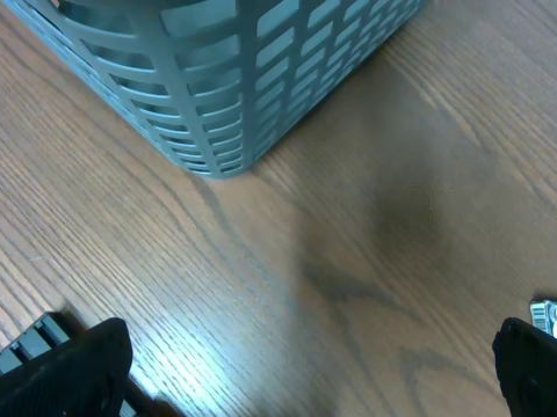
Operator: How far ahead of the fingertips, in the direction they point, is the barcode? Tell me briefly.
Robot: Approx. 20.0 cm.
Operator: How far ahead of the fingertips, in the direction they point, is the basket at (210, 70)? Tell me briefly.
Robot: Approx. 10.8 cm.
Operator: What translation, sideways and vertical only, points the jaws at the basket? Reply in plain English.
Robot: 4.4 cm left and 5.4 cm up to line up with the basket.
